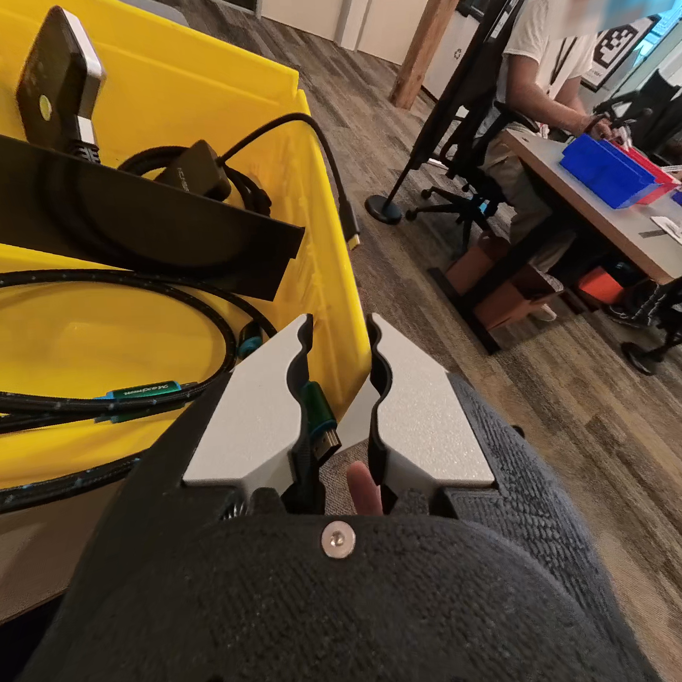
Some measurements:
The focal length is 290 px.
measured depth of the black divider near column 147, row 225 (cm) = 16.5
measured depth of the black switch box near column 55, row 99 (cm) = 17.6
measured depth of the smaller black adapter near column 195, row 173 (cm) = 20.9
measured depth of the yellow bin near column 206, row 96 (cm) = 23.4
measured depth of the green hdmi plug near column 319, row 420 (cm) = 12.4
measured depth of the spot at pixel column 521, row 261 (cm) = 121.4
